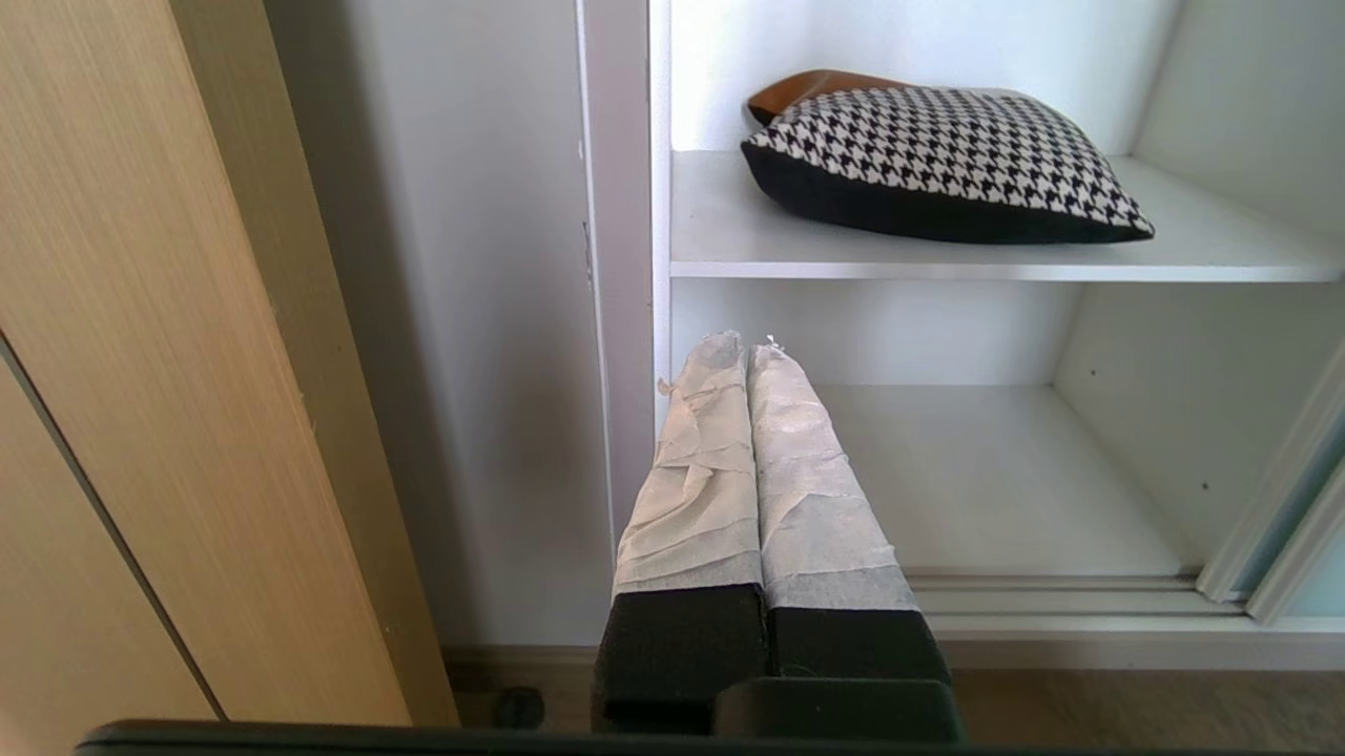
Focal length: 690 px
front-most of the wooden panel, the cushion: the wooden panel
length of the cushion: 389 mm
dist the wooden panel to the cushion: 691 mm
